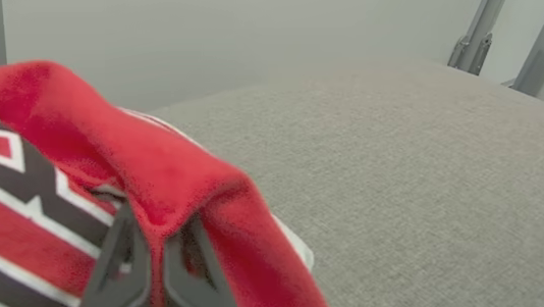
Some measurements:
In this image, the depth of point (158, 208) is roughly 3.7in.
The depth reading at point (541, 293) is 10.5in.
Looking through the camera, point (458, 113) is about 17.7in away.
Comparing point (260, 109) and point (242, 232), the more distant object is point (260, 109).
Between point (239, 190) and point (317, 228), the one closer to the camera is point (239, 190).
